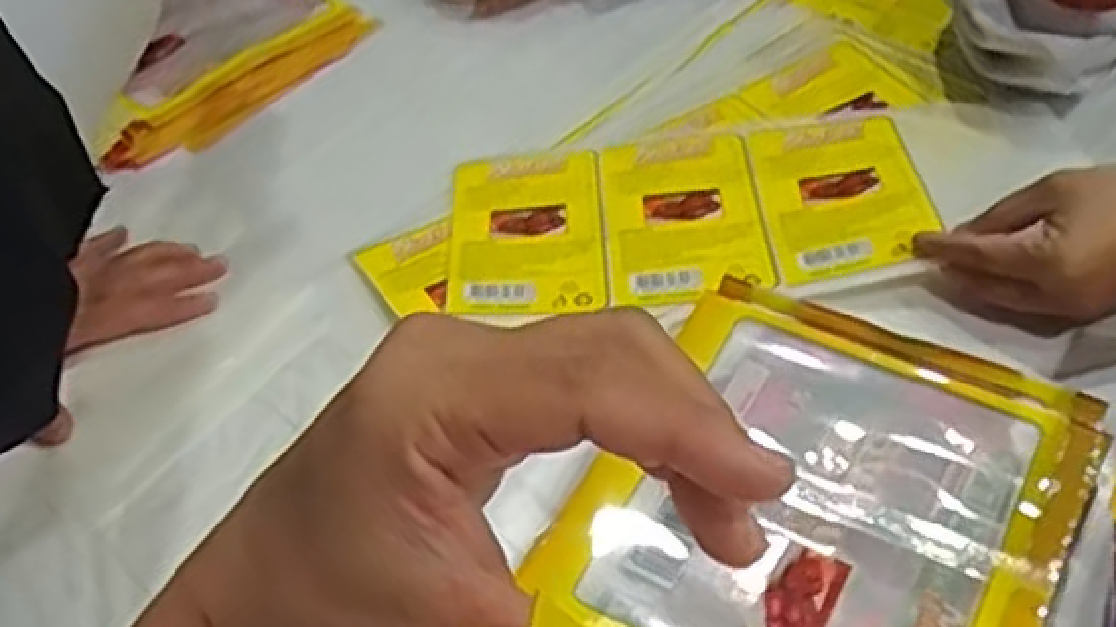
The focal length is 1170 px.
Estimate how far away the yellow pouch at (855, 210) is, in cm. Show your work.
Edge pixels: (765, 226), (926, 186)
True size ≈ 8.9 cm
Apparent size = √((926 - 765)² + (226 - 186)²) = 166 px
Distance = focal length × true size / apparent size = 1170 × 8.9 / 166 = 62.7 cm
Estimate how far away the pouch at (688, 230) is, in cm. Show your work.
Edge pixels: (603, 220), (761, 220)
True size ≈ 8.5 cm
Apparent size = 761 - 603 = 158 px
Distance = focal length × true size / apparent size = 1170 × 8.5 / 158 = 62.9 cm
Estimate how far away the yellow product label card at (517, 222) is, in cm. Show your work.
Edge pixels: (526, 154), (526, 315)
True size ≈ 8.8 cm
Apparent size = 315 - 154 = 161 px
Distance = focal length × true size / apparent size = 1170 × 8.8 / 161 = 64.0 cm
